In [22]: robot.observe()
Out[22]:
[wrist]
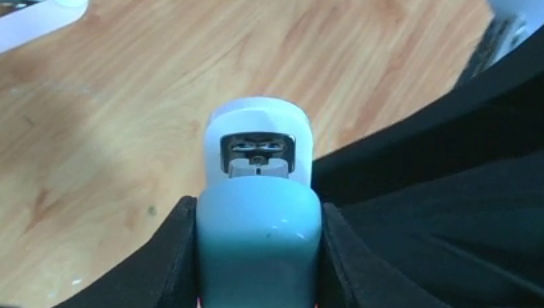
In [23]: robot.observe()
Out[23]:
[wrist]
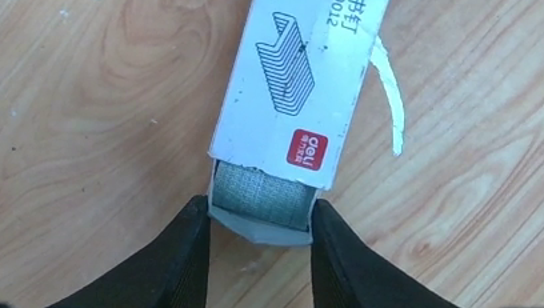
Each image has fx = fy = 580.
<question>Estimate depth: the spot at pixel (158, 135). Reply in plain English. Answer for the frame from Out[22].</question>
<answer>The spot at pixel (158, 135) has a depth from the camera of 35.2 centimeters.</answer>
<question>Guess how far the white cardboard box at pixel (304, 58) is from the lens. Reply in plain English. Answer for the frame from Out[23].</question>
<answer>Relative to the camera, the white cardboard box at pixel (304, 58) sits at a depth of 13.4 centimeters.</answer>
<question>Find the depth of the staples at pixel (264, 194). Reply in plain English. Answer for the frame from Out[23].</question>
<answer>The camera is separated from the staples at pixel (264, 194) by 14.0 centimeters.</answer>
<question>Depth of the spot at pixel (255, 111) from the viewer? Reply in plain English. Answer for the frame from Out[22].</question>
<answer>The spot at pixel (255, 111) appears at a camera distance of 14.0 centimeters.</answer>
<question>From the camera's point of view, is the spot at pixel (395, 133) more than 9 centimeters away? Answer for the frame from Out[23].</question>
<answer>Yes</answer>
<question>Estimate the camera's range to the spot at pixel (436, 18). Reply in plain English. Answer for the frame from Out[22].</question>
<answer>From the lens, the spot at pixel (436, 18) is about 57.6 centimeters away.</answer>
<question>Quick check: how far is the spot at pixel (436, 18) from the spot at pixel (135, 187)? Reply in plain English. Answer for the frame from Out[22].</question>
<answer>A straight line from the spot at pixel (436, 18) to the spot at pixel (135, 187) would be 37.6 centimeters long.</answer>
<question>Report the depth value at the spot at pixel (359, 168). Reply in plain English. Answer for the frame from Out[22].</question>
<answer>The range from the camera to the spot at pixel (359, 168) is 17.2 centimeters.</answer>
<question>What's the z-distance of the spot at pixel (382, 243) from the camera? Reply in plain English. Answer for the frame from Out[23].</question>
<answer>In camera coordinates, the spot at pixel (382, 243) has a depth of 15.8 centimeters.</answer>
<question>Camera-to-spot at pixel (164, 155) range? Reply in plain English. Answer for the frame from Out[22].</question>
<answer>From the lens, the spot at pixel (164, 155) is about 35.4 centimeters away.</answer>
